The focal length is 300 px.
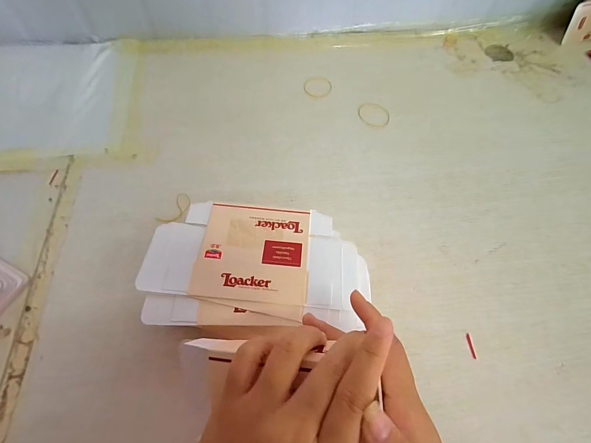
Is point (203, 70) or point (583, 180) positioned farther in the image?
point (203, 70)

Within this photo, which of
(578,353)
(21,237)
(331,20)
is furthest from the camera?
(331,20)

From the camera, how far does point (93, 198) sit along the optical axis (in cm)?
37.8

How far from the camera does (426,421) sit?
0.161 meters

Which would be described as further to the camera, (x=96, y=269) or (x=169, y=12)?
(x=169, y=12)

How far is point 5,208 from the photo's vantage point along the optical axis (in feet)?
1.195

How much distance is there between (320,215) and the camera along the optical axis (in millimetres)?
312

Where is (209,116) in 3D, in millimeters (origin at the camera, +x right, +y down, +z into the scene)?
(-132, -161, 464)

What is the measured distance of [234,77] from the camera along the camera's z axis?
0.513 m

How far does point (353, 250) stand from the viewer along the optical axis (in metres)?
0.294

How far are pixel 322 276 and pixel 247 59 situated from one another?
1.458 feet

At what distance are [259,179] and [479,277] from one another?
11.58 inches

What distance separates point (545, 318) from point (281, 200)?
32.5 cm

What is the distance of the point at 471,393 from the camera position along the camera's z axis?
0.292 meters

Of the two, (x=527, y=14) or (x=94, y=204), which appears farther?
(x=527, y=14)

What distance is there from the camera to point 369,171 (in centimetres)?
42.0

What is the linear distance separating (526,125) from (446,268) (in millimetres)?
306

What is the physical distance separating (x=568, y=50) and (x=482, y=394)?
2.194ft

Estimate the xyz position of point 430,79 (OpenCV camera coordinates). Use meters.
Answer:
(0.228, -0.241, 0.511)

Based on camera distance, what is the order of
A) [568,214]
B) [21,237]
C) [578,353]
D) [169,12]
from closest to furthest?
[578,353] → [21,237] → [568,214] → [169,12]

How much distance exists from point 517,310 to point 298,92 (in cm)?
42.0

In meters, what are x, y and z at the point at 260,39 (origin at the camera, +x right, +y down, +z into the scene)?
(-0.064, -0.339, 0.563)

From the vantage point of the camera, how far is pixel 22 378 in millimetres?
281
